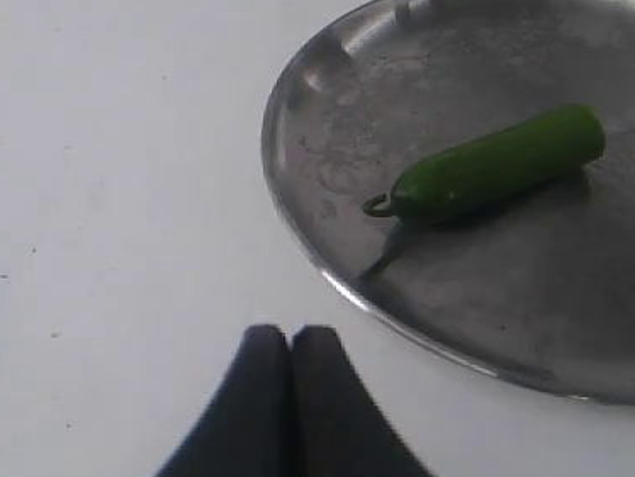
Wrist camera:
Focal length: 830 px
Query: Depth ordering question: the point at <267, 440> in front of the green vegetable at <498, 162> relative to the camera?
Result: yes
